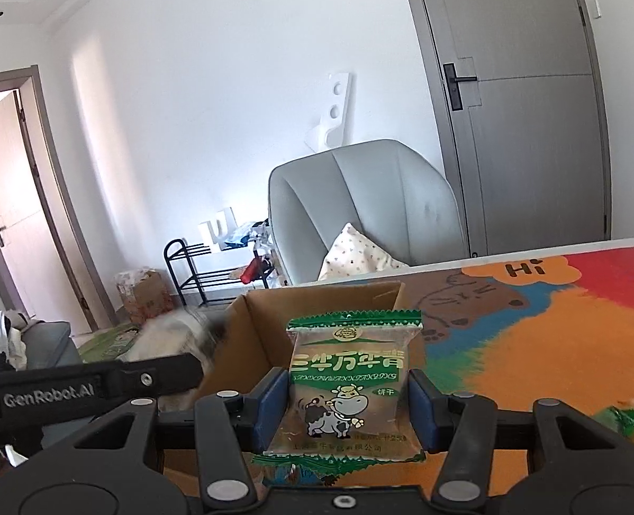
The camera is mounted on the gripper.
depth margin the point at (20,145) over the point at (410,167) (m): 1.21
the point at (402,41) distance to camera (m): 1.66
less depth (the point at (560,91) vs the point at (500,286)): point at (500,286)
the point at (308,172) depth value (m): 0.96
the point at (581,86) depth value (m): 1.48
